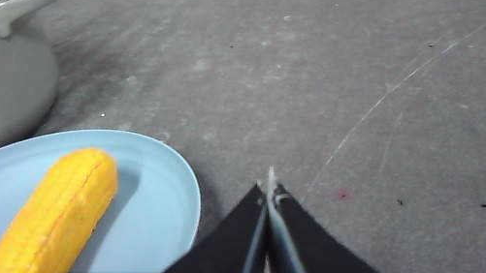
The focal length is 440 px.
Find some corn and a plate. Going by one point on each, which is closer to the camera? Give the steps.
Corn: at (48, 236), depth ≈ 23.5 cm
Plate: at (149, 212), depth ≈ 29.3 cm
Comparison: 23.5 < 29.3
Closer to the camera: corn
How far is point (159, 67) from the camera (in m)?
0.486
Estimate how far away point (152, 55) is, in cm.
51.4
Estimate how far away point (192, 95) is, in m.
0.431
